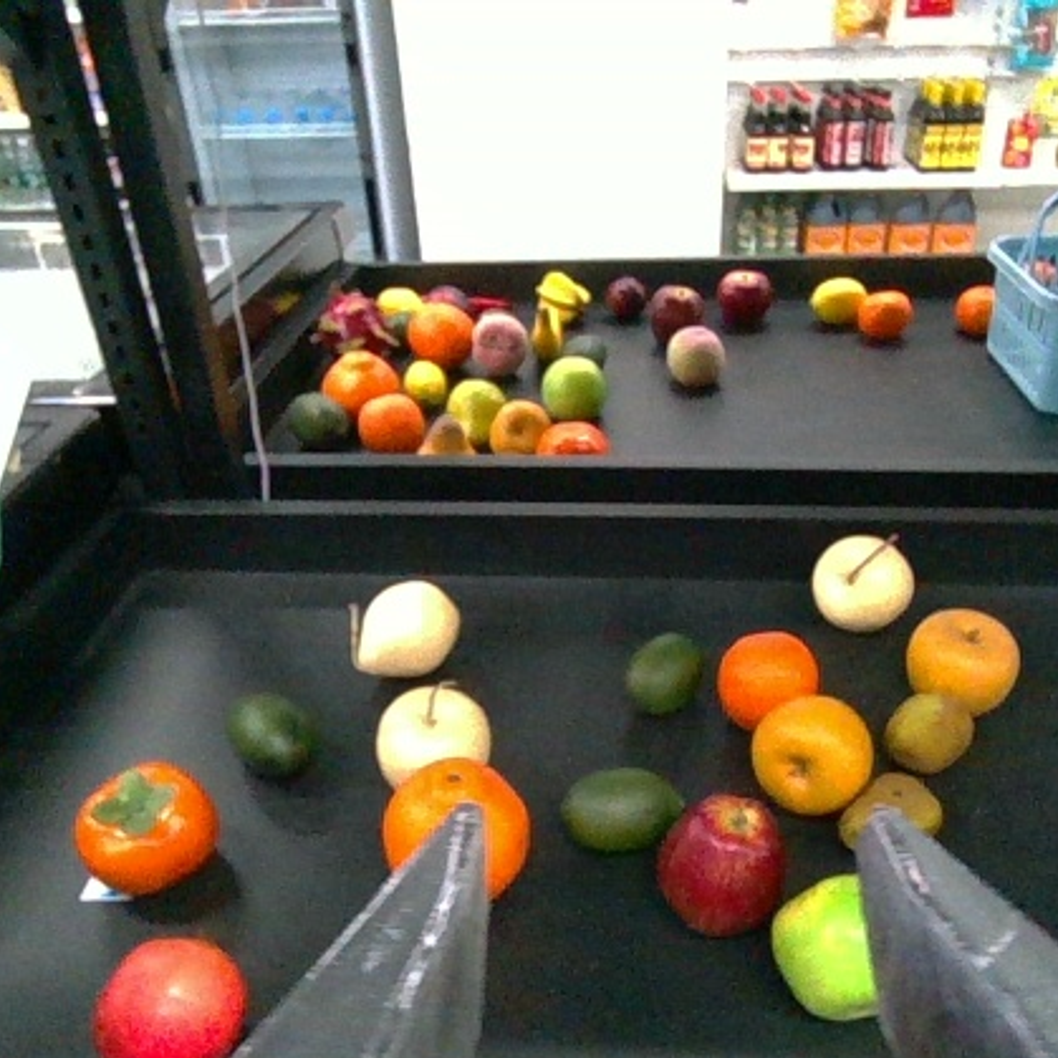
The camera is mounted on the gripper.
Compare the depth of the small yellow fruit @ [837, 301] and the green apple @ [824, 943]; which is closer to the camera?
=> The green apple
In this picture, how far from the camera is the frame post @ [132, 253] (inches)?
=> 34.5 in
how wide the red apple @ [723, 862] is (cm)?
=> 7.9 cm
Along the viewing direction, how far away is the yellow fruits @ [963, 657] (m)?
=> 0.790 m
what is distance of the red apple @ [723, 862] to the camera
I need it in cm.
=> 61.2 cm
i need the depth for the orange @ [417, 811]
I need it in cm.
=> 63.2 cm
